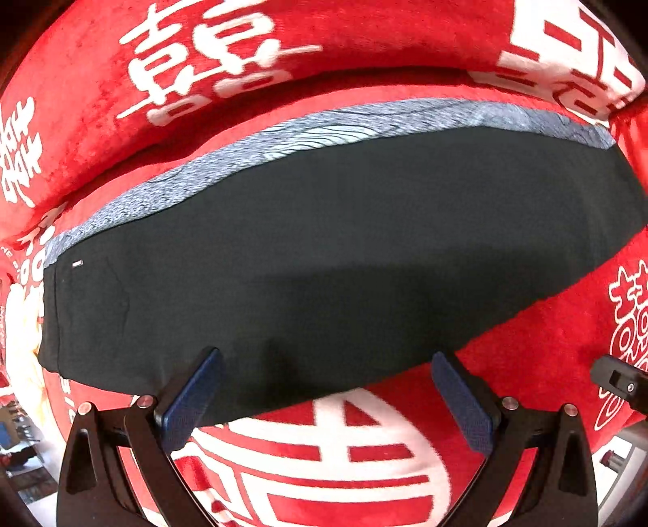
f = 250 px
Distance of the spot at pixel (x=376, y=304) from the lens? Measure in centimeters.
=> Estimated at 15.2 cm.
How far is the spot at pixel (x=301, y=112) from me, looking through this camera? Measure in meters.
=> The camera is 0.193 m from the spot at pixel (x=301, y=112).
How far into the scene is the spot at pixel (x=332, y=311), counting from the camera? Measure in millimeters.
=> 155 mm, roughly.
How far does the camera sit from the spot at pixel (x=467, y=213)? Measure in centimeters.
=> Depth: 14.8 cm.
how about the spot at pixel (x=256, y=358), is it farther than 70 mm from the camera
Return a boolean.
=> true
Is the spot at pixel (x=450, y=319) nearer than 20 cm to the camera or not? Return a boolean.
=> true
